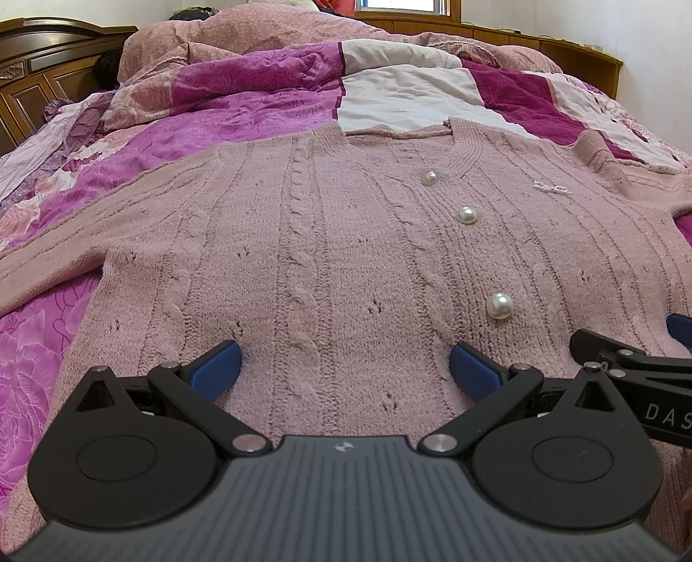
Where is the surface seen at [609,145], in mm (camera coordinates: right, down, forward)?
(422, -201, 359)

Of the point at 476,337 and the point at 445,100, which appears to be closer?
the point at 476,337

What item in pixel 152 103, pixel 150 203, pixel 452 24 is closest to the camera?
pixel 150 203

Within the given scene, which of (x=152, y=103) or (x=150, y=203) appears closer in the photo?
(x=150, y=203)

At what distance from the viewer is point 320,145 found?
1.034 feet

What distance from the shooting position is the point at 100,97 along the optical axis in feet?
1.843

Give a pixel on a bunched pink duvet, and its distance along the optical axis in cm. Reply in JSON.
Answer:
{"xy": [259, 39], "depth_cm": 86.5}

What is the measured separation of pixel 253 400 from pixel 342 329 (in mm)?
50

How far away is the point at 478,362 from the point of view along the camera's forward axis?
106 millimetres

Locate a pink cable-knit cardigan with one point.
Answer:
[337,241]

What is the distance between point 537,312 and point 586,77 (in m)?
2.478

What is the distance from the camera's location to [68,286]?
0.167m

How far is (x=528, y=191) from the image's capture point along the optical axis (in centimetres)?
23.8

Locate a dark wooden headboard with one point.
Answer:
(39, 82)

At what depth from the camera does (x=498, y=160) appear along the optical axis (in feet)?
0.947

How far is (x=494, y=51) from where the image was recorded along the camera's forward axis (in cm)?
66.1

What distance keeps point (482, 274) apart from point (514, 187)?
0.129 m

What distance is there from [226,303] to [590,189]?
33.5 cm

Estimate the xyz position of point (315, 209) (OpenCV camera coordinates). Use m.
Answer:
(-0.021, -0.041, 0.217)

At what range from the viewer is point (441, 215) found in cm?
20.2
